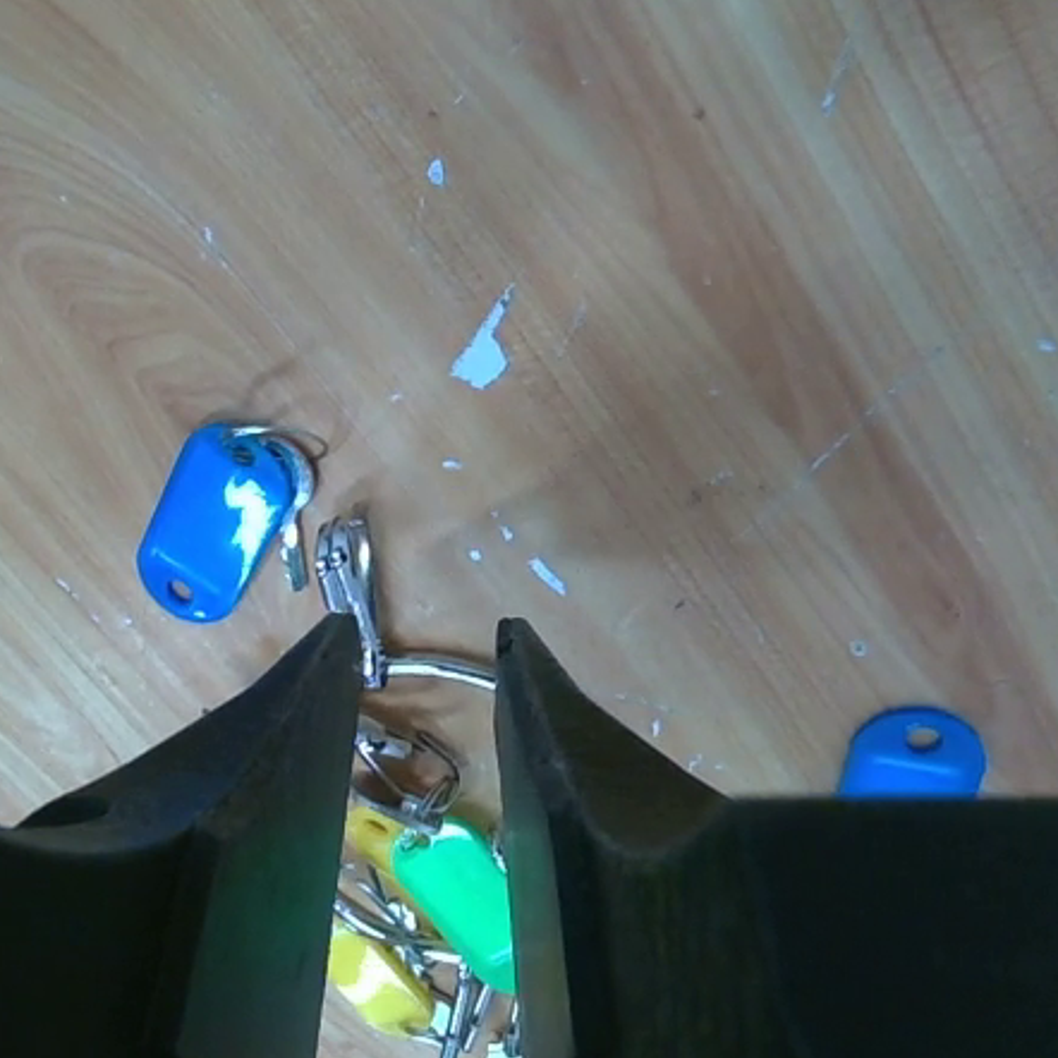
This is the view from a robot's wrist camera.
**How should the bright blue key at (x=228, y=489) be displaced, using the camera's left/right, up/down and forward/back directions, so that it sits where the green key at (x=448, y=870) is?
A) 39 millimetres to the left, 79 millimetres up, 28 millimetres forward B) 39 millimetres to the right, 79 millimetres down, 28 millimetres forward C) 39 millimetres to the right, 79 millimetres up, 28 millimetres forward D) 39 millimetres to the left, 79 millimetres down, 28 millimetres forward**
B)

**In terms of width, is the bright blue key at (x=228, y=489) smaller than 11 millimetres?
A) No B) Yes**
A)

